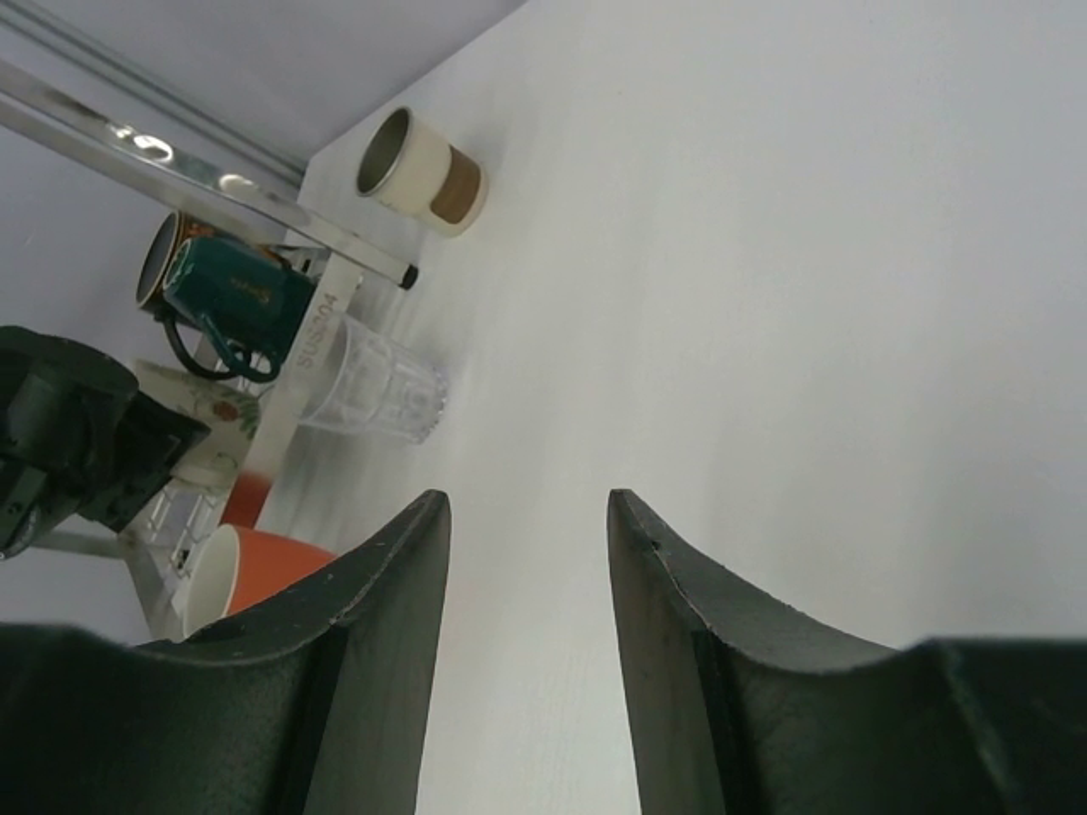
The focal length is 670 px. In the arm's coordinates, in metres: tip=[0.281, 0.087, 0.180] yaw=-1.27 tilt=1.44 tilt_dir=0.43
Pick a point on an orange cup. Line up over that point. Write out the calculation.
Orange cup: pixel (243, 567)
Spot straight below the gripper: (832, 618)
Gap right in the image ≈ -0.324 m
Gap up in the image ≈ 0.064 m
Image right, in the arm's axes = (cos(yaw), sin(yaw)) = (cos(-1.27), sin(-1.27)) = (0.296, -0.955)
Image up, in the arm's axes = (-sin(yaw), cos(yaw)) = (0.955, 0.296)
Move = gap right · image right + gap up · image up = -0.324 · (0.296, -0.955) + 0.064 · (0.955, 0.296) = (-0.035, 0.328) m
Target = tip + move = (0.281, 0.087) + (-0.035, 0.328) = (0.246, 0.415) m
Length of the move = √((-0.035)² + 0.328²) = 0.330 m
Lined up before moving (within 0.02 m)? 0.330 ≥ 0.02, so no
